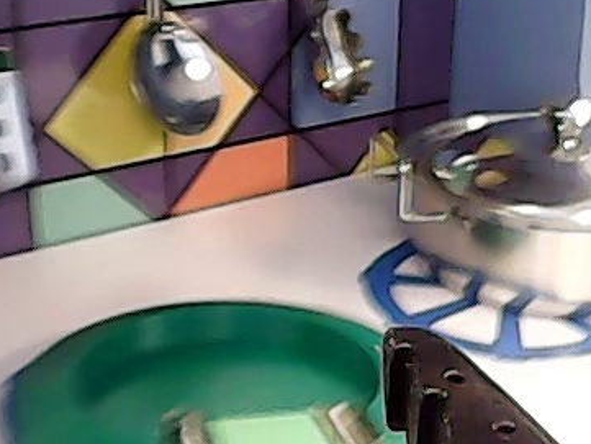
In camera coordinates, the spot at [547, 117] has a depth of 36.0 cm.
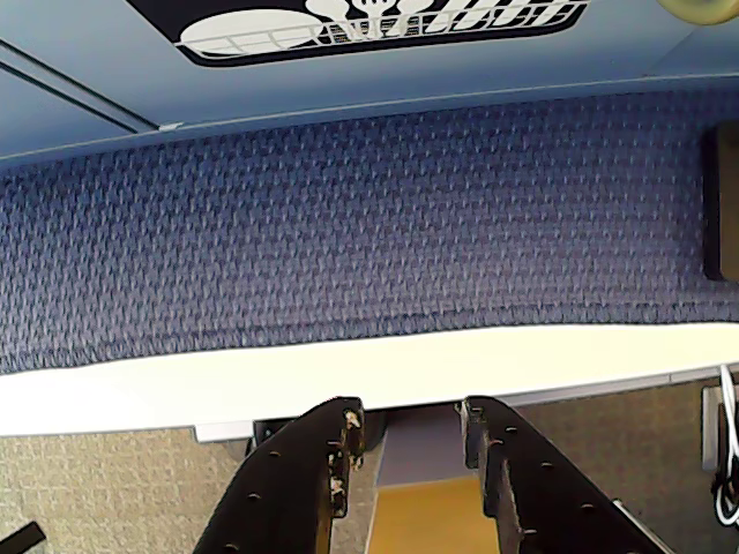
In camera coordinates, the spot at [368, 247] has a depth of 41.2 cm.
